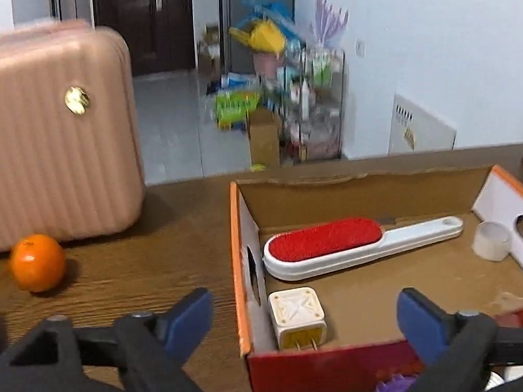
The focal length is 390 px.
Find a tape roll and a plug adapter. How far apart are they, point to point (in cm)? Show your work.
Tape roll: pixel (491, 240), depth ≈ 38.9 cm
Plug adapter: pixel (298, 315), depth ≈ 29.2 cm
Difference in the image plane ≈ 21.3 cm
Depth difference = 38.9 − 29.2 = 9.7 cm
Straight-line distance = √(difference in the image plane² + depth difference²) = √(21.3² + 9.7²) = 23.4 cm
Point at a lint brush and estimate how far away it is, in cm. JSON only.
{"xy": [350, 247], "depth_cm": 37.4}
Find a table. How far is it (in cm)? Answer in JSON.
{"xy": [142, 268], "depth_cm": 37.9}
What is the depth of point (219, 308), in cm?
33.9
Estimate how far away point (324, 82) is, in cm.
188.3
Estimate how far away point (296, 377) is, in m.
0.23
